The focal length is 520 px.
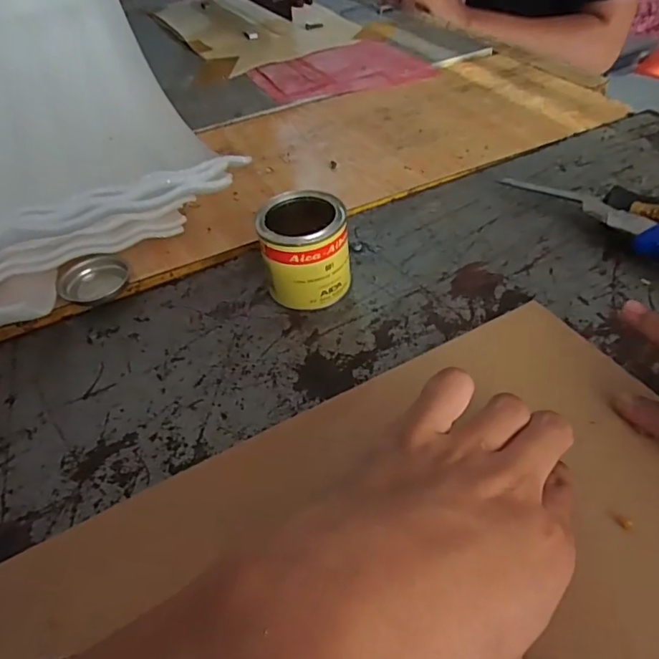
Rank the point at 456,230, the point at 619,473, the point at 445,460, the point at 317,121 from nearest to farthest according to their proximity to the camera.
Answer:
the point at 445,460 < the point at 619,473 < the point at 456,230 < the point at 317,121

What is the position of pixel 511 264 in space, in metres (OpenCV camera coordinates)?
(0.125, -0.045, 0.356)

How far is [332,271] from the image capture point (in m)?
0.327

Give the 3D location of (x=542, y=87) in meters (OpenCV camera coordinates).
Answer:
(0.230, -0.261, 0.560)

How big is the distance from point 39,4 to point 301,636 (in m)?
0.578

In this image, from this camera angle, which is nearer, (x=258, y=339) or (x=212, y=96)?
(x=258, y=339)

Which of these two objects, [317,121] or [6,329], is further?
[317,121]

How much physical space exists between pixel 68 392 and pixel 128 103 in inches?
11.55

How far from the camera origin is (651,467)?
24.3 centimetres

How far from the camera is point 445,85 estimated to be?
1.907 ft

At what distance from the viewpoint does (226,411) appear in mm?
292

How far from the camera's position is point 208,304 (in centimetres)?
35.7

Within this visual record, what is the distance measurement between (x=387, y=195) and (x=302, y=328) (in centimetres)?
16.0

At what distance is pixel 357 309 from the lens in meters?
0.341

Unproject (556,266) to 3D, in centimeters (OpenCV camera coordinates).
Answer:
(15.4, -4.3, 35.2)

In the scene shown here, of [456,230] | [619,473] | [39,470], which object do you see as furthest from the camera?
[456,230]

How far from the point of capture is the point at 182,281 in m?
0.376

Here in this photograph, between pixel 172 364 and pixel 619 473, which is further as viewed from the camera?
pixel 172 364

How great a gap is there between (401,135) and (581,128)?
16.8 cm

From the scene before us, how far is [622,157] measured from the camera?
0.439m

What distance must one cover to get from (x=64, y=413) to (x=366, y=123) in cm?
39.4

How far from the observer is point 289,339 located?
32.7 cm

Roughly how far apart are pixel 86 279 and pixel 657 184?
44.0cm
